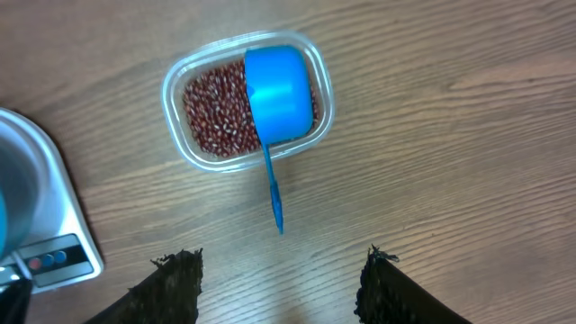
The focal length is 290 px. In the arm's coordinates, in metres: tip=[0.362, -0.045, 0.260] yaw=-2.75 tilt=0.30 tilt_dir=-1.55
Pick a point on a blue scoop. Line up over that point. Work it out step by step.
Blue scoop: pixel (276, 72)
Where the gripper would land: (264, 166)
Gap right in the image ≈ 0.008 m
Gap up in the image ≈ 0.081 m
Image right, in the arm's axes = (cos(yaw), sin(yaw)) = (cos(-2.75), sin(-2.75)) = (-0.924, -0.382)
Image up, in the arm's axes = (-sin(yaw), cos(yaw)) = (0.382, -0.924)
Move = gap right × image right + gap up × image up = 0.008 × (-0.924, -0.382) + 0.081 × (0.382, -0.924) = (0.024, -0.078) m
Goal = tip + move = (0.362, -0.045) + (0.024, -0.078) = (0.386, -0.123) m
Distance to move = √(0.024² + (-0.078)²) = 0.082 m
Lined up before moving (within 0.02 m)? 0.082 ≥ 0.02, so no
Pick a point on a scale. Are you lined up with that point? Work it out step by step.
Scale: pixel (57, 259)
Where the gripper would land: (264, 166)
Gap right in the image ≈ -0.240 m
Gap up in the image ≈ -0.116 m
Image right, in the arm's axes = (cos(yaw), sin(yaw)) = (cos(-2.75), sin(-2.75)) = (-0.924, -0.382)
Image up, in the arm's axes = (-sin(yaw), cos(yaw)) = (0.382, -0.924)
Move = gap right × image right + gap up × image up = -0.240 × (-0.924, -0.382) + (-0.116) × (0.382, -0.924) = (0.177, 0.199) m
Goal = tip + move = (0.362, -0.045) + (0.177, 0.199) = (0.539, 0.154) m
Distance to move = √(0.177² + 0.199²) = 0.266 m
Lined up (within 0.02 m)? 0.266 ≥ 0.02, so no
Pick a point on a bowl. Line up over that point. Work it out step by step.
Bowl: pixel (222, 52)
Where the gripper would land: (264, 166)
Gap right in the image ≈ -0.039 m
Gap up in the image ≈ 0.108 m
Image right, in the arm's axes = (cos(yaw), sin(yaw)) = (cos(-2.75), sin(-2.75)) = (-0.924, -0.382)
Image up, in the arm's axes = (-sin(yaw), cos(yaw)) = (0.382, -0.924)
Move = gap right × image right + gap up × image up = -0.039 × (-0.924, -0.382) + 0.108 × (0.382, -0.924) = (0.077, -0.085) m
Goal = tip + move = (0.362, -0.045) + (0.077, -0.085) = (0.439, -0.130) m
Distance to move = √(0.077² + (-0.085)²) = 0.115 m
Lined up before moving (within 0.02 m)? 0.115 ≥ 0.02, so no
